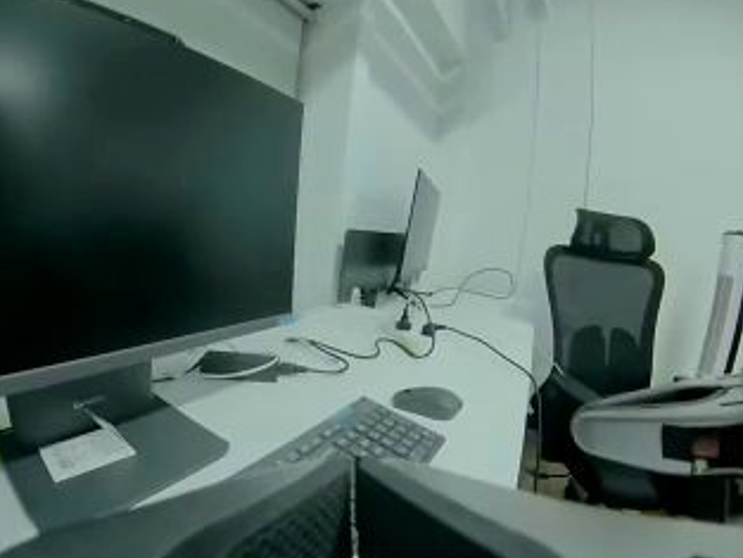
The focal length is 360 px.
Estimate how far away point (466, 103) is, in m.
1.86
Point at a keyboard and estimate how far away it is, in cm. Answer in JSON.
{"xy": [362, 435], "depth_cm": 41.1}
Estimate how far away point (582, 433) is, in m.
0.17
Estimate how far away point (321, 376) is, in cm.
62.0
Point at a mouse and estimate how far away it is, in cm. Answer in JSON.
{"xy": [428, 400], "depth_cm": 52.7}
